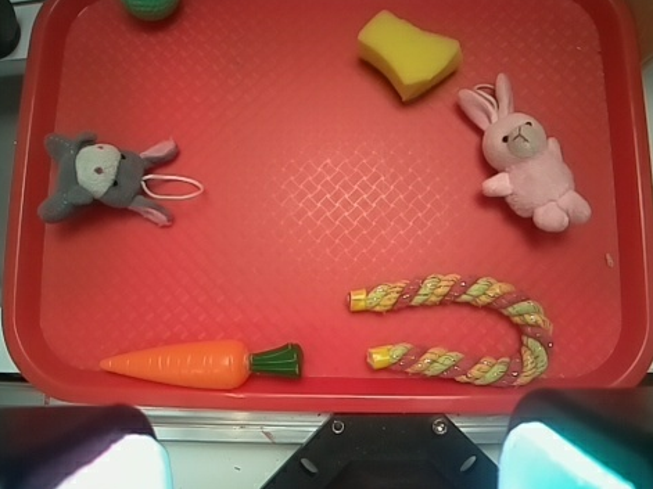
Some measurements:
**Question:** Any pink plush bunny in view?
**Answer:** yes

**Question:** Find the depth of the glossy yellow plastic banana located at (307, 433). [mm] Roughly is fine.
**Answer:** no glossy yellow plastic banana in view

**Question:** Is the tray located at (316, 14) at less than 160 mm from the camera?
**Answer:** no

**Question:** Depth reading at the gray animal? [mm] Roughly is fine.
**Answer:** 278

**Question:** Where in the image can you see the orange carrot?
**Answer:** (193, 363)

